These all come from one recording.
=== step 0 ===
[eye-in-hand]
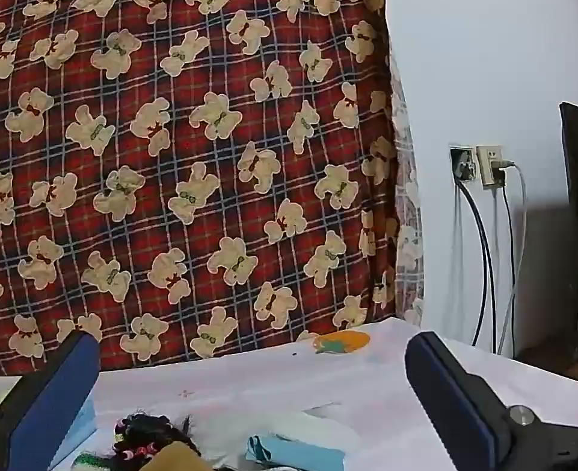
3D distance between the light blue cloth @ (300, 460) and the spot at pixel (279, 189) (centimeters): 40
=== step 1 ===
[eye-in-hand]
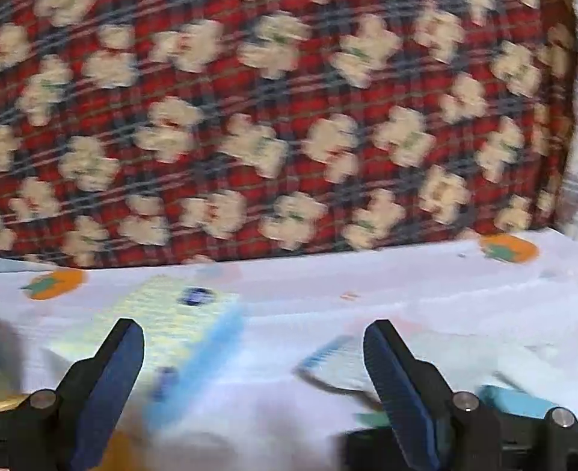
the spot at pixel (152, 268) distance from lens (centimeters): 46
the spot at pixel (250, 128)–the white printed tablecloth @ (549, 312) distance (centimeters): 38
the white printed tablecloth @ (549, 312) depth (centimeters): 30
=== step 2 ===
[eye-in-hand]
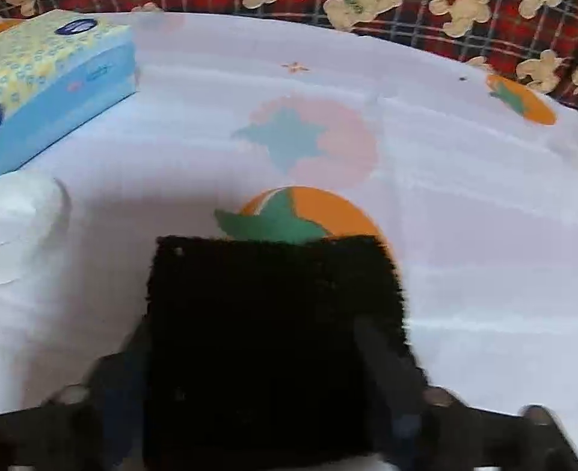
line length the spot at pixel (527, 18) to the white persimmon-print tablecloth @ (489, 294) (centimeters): 33
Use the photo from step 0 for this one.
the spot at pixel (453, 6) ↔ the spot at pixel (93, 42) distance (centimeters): 79
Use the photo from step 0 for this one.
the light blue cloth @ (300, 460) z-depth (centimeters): 22
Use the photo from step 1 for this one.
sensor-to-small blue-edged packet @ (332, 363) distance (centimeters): 25
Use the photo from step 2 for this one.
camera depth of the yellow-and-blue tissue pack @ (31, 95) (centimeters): 14
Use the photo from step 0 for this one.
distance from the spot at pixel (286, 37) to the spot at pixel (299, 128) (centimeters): 15
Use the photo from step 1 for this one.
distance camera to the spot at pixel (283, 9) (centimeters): 34
